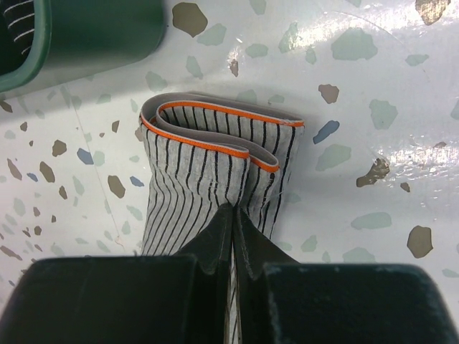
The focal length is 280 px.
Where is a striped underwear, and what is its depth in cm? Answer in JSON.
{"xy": [217, 150], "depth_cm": 13.3}
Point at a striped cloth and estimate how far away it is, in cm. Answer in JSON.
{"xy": [23, 26], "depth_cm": 11.3}
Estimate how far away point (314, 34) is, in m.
0.13
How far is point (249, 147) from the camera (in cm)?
14.1
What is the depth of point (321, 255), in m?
0.18
